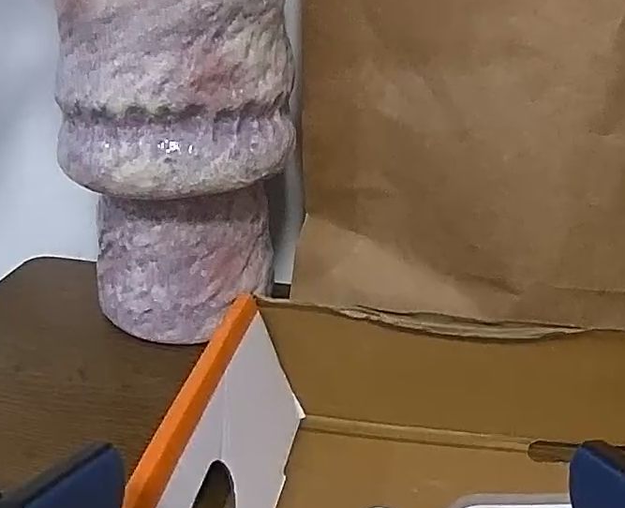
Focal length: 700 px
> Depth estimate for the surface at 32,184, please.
52 cm
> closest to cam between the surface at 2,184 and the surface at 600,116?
The surface at 600,116
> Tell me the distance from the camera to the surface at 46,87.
48 cm
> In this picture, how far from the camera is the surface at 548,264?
35 cm
